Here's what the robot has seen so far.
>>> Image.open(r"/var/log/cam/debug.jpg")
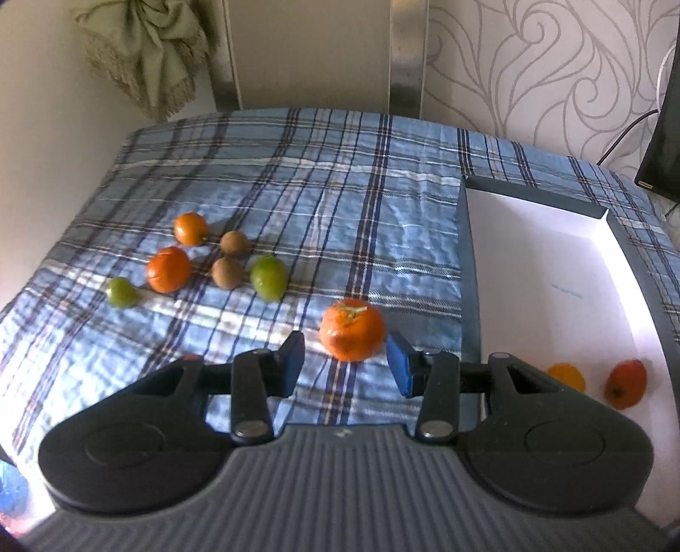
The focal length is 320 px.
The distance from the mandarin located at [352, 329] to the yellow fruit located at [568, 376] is 13.2 cm.
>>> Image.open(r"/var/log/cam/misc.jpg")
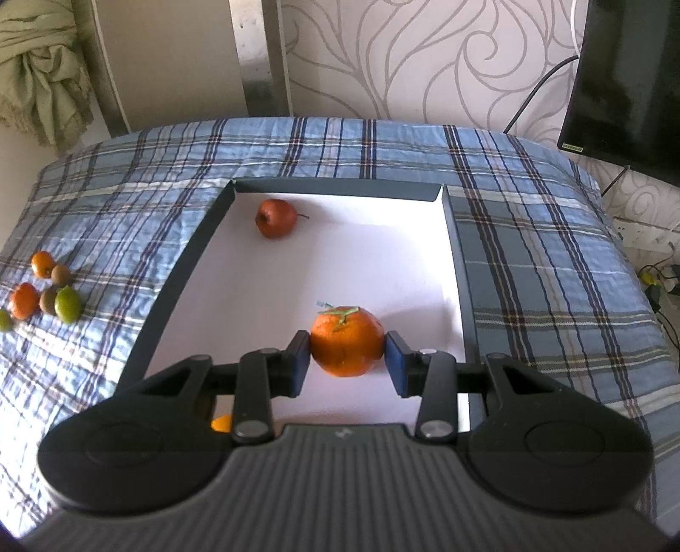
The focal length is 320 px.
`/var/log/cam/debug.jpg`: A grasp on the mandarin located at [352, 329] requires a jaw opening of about 4.0 cm.
